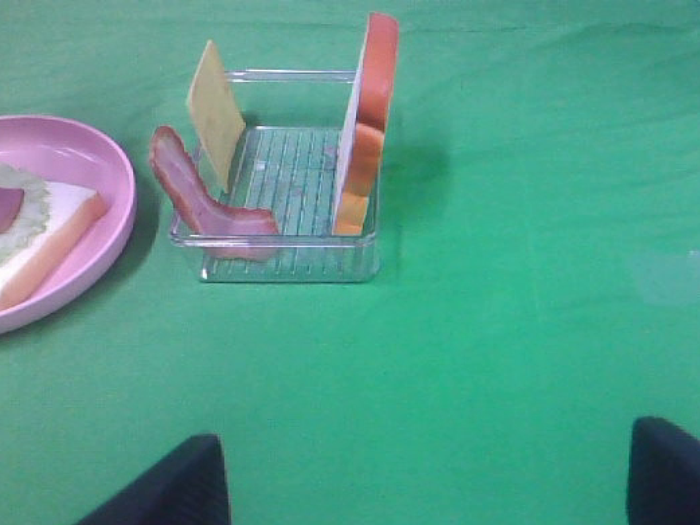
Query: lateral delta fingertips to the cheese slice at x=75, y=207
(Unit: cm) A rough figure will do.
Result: 23 cm to the left.
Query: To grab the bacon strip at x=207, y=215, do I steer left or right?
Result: Left.
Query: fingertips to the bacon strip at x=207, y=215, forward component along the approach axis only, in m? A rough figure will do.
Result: Roughly 0.36 m.
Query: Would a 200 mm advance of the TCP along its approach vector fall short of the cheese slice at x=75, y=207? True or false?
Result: True.
